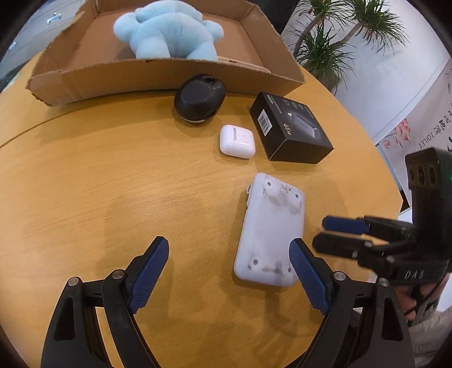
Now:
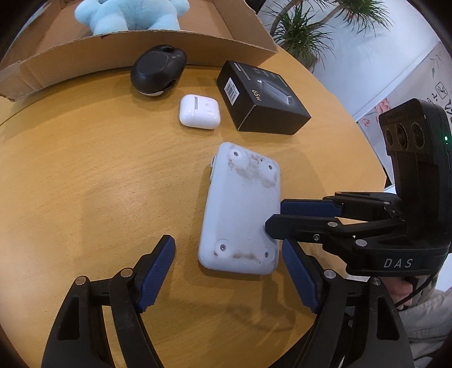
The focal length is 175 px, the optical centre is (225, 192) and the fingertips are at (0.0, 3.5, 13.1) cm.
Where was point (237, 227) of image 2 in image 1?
[268, 245]
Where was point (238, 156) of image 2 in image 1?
[270, 186]
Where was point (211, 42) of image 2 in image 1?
[247, 74]
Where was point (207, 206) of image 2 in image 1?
[244, 227]
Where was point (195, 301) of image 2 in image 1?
[226, 307]
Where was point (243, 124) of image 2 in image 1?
[274, 155]
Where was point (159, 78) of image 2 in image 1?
[202, 108]
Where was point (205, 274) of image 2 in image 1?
[237, 283]
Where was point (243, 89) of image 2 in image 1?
[275, 123]
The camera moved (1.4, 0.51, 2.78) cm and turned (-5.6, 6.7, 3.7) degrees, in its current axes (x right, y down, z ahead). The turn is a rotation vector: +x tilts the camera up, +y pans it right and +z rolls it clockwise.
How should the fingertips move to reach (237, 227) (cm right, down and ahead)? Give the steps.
Same point in image 1: (268, 245)
Lens distortion: too large to triangulate
Estimated depth ≈ 12.5 cm
Right of the camera = (x − centre x) × depth / focal length = (237 − 225) × 12.5 / 175 = 0.9 cm
Down from the camera = (y − centre y) × depth / focal length = (227 − 192) × 12.5 / 175 = 2.5 cm
From the fingertips = (right, down, depth) − fingertips = (0.9, 2.5, 12.5) − (0.0, 3.5, 13.1) = (0.9, -1.0, -0.6) cm
Is that point where the fingertips would close? maybe
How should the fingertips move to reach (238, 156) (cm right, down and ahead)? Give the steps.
Same point in image 1: (270, 186)
Lens distortion: too large to triangulate
Estimated depth ≈ 14.6 cm
Right of the camera = (x − centre x) × depth / focal length = (238 − 225) × 14.6 / 175 = 1.1 cm
Down from the camera = (y − centre y) × depth / focal length = (156 − 192) × 14.6 / 175 = -3.0 cm
From the fingertips = (right, down, depth) − fingertips = (1.1, -3.0, 14.6) − (0.0, 3.5, 13.1) = (1.1, -6.5, 1.5) cm
Is that point where the fingertips would close? no
